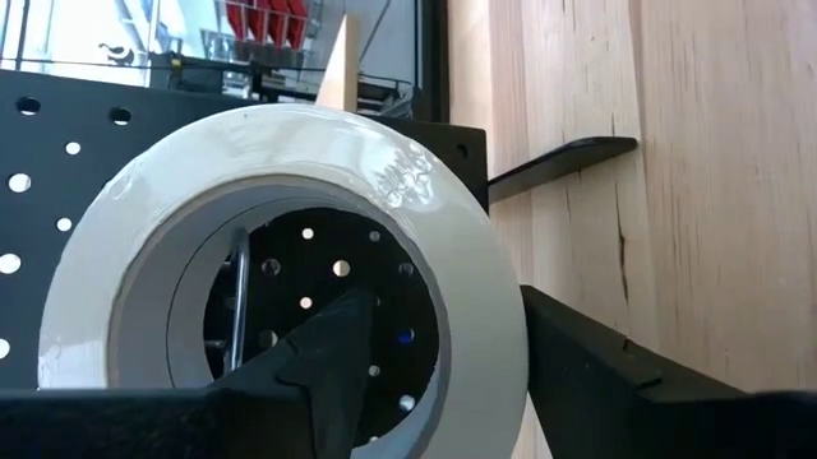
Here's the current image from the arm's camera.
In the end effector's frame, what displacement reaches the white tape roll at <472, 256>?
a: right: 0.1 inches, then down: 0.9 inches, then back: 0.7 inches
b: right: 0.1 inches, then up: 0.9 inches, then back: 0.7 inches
b
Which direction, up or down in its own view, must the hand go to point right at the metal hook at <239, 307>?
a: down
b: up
a
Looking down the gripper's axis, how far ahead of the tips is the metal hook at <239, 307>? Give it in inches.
0.7 inches
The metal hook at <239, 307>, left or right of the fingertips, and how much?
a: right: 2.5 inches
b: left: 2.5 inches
b
